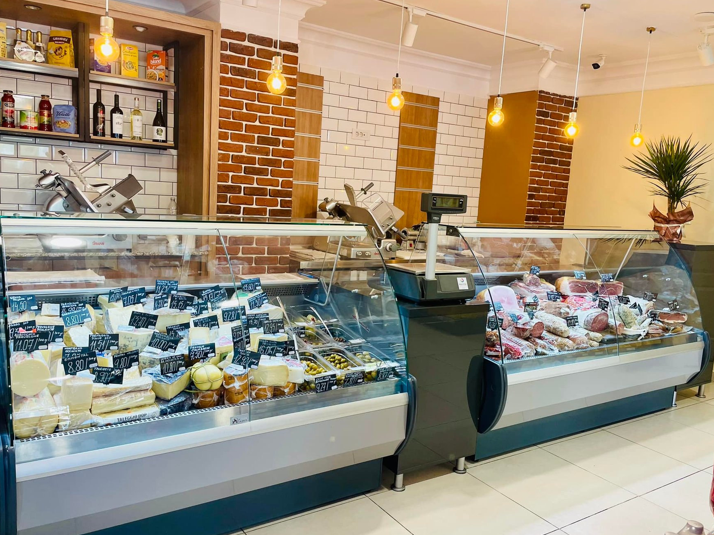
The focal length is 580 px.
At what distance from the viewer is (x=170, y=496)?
2.06 metres

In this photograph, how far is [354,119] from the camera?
18.7 ft

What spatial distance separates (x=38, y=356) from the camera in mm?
1904

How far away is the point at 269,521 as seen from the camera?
244 cm

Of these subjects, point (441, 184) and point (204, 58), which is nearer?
point (204, 58)

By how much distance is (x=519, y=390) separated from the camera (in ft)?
9.66

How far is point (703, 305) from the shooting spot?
169 inches

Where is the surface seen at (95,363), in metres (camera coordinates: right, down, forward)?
(-0.92, 0.34, 2.04)

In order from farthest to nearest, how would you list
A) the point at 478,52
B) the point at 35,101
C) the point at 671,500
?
1. the point at 478,52
2. the point at 35,101
3. the point at 671,500

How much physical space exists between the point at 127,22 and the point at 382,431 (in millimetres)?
3332

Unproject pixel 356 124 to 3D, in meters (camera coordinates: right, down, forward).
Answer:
(-0.01, -1.40, 5.71)

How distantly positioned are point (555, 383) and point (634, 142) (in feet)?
8.36

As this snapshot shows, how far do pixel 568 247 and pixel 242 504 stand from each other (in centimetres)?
253

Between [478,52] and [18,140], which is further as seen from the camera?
[478,52]

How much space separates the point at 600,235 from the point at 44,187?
384cm

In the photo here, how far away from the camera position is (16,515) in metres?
1.75

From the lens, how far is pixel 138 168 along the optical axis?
4674 mm

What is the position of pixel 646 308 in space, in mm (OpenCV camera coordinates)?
(1928, 275, 3835)

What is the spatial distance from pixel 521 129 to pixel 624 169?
1096 mm

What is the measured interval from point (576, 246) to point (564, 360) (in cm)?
89

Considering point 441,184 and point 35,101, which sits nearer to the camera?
point 35,101

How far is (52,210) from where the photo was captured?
4.20 metres

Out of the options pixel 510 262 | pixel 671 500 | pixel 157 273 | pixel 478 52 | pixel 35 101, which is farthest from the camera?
pixel 478 52
